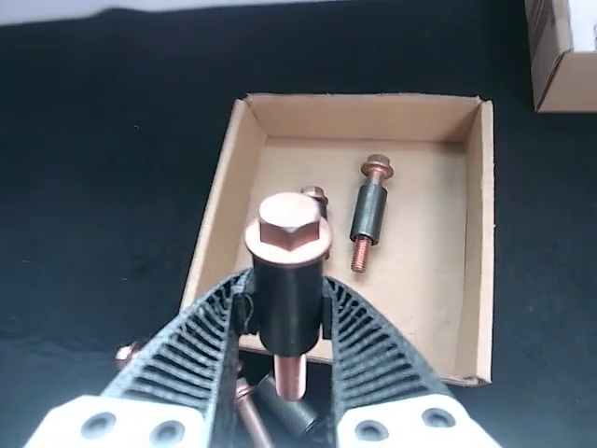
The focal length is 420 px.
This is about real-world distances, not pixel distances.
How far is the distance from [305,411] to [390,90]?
218 mm

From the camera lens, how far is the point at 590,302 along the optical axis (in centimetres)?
22.2

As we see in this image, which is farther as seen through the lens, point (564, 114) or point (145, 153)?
point (145, 153)

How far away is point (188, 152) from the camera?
0.32 m

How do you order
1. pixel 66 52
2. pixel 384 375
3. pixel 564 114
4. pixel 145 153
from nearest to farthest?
1. pixel 384 375
2. pixel 564 114
3. pixel 145 153
4. pixel 66 52

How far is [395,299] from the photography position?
239mm

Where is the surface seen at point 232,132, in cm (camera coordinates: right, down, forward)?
(-3.8, -5.4, 26.4)

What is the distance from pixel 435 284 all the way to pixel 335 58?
18.7 cm

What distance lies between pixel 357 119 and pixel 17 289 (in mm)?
262

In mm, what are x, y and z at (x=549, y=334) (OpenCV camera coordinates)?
(133, 61, 221)

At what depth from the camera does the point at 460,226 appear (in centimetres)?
25.0

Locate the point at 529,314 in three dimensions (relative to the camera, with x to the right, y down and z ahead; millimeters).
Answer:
(126, 51, 227)

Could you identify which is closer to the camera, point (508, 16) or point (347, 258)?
point (347, 258)

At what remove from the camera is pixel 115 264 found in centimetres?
29.0

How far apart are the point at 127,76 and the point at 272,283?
12.50 inches

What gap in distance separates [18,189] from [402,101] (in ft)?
0.97

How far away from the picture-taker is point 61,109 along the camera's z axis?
0.36 meters

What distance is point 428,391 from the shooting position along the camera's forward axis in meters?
0.08

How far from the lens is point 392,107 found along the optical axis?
0.26 meters

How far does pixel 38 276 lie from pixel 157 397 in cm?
26.2

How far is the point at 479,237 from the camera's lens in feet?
0.71

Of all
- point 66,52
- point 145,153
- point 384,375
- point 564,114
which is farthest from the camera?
point 66,52

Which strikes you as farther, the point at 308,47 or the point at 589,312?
the point at 308,47
